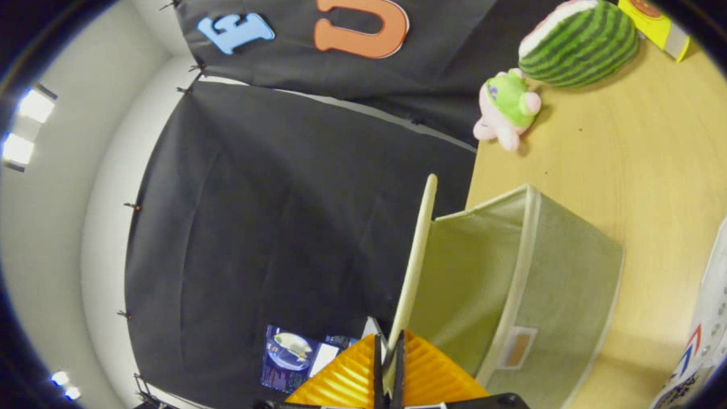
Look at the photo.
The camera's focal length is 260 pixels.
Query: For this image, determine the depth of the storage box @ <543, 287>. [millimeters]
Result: 143 millimeters from the camera.
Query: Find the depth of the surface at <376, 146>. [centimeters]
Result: About 102.5 centimeters from the camera.
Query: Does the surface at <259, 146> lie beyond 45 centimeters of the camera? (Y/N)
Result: Y
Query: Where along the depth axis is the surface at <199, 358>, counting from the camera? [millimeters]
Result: Roughly 838 millimeters from the viewpoint.
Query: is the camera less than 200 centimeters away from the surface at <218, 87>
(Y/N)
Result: Y
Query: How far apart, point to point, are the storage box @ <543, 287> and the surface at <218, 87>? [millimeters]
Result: Looks like 1407 millimeters.
